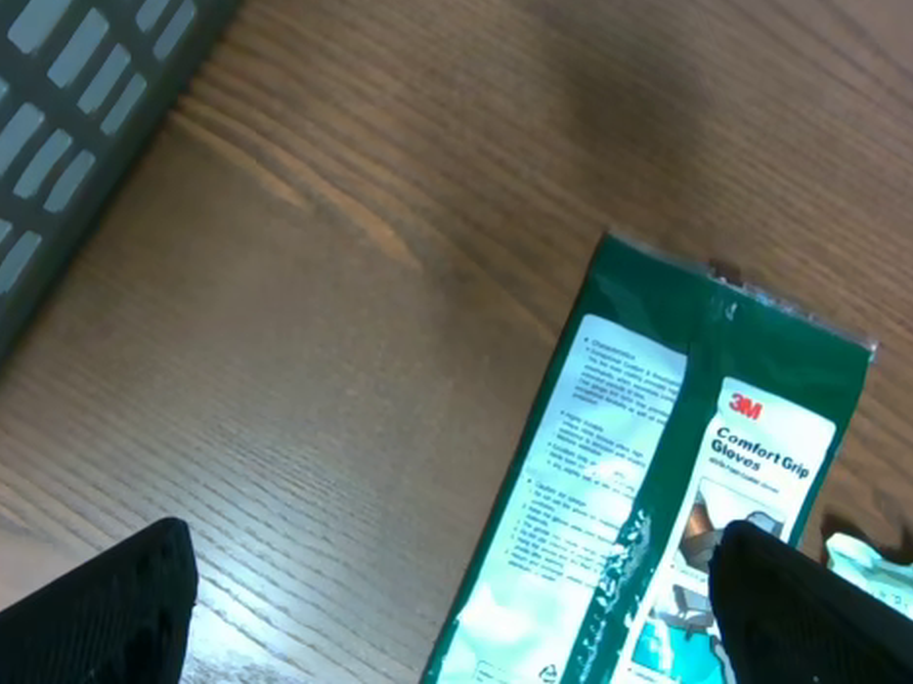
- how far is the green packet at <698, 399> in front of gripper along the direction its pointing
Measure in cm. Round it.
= 17
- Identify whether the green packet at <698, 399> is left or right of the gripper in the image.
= right
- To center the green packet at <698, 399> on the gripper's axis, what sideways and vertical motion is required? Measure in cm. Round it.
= 11 to the right, 8 down
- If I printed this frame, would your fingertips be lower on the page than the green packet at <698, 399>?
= yes
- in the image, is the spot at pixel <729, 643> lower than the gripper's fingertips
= yes
